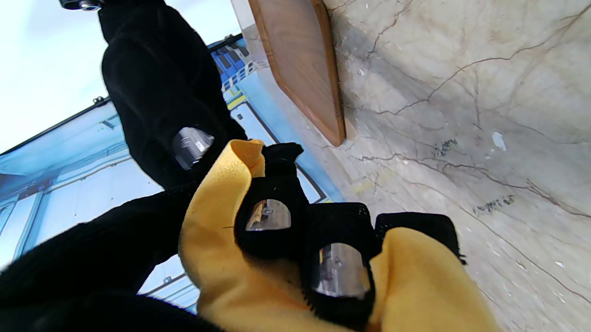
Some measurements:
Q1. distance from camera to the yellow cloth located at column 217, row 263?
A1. about 6.7 cm

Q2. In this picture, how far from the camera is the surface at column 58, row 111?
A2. about 98.8 cm

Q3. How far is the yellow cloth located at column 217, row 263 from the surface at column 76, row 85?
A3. about 129.3 cm

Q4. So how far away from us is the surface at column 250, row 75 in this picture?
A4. about 92.0 cm

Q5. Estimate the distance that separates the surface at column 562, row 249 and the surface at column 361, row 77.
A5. about 20.9 cm

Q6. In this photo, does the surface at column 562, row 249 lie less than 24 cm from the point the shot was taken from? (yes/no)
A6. yes

